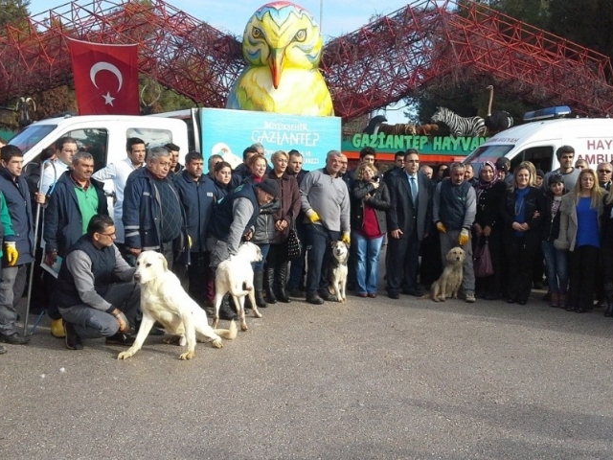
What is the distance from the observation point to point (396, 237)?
9058 mm

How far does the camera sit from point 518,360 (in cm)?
621

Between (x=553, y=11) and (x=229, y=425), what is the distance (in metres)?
30.1

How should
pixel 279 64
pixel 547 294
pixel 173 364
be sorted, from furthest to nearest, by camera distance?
pixel 279 64 > pixel 547 294 > pixel 173 364

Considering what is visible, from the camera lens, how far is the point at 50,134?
9.11 meters

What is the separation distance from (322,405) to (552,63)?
20.9 m

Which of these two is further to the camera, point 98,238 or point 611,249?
point 611,249

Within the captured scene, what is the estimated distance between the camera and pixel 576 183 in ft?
28.5

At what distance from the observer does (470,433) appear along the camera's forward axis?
4.43 metres

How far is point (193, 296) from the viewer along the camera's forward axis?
832 cm

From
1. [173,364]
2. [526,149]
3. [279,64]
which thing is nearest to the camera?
[173,364]

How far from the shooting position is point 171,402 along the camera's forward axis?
16.2 ft

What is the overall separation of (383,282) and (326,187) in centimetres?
253

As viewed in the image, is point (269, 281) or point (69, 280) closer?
point (69, 280)

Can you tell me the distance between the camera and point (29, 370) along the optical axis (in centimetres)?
565

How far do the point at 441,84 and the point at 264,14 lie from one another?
8690mm

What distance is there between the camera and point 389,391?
5.26 metres

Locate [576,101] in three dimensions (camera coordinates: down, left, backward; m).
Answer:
(-4.46, -9.34, -23.47)

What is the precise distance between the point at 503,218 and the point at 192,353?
15.8 feet

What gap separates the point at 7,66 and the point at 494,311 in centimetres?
2230

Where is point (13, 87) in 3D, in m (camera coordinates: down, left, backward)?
(-5.18, 10.65, -25.21)

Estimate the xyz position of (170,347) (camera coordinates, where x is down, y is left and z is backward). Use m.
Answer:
(1.09, 1.27, -6.40)

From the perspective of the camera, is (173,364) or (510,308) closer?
(173,364)
